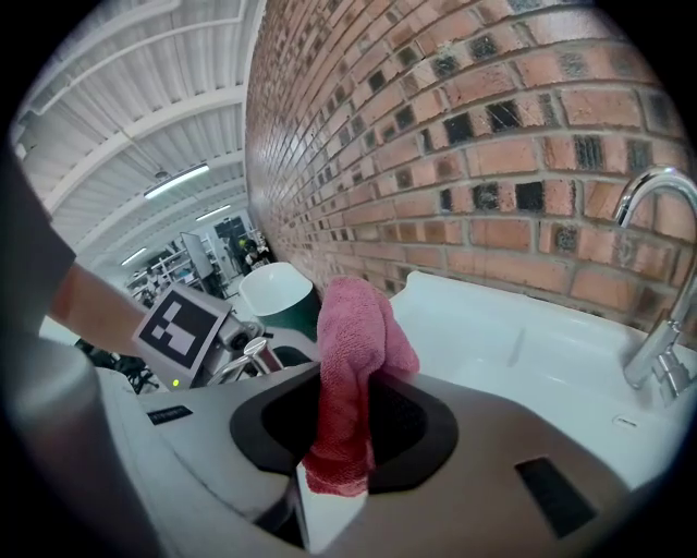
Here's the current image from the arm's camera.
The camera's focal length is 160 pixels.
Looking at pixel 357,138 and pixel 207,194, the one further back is pixel 207,194.
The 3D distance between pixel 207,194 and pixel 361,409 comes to 490 cm.
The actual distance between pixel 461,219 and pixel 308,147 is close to 66 cm.
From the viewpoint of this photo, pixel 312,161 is 61 cm away.
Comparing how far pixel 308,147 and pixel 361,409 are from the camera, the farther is pixel 308,147.
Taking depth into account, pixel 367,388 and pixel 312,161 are 79 cm apart.
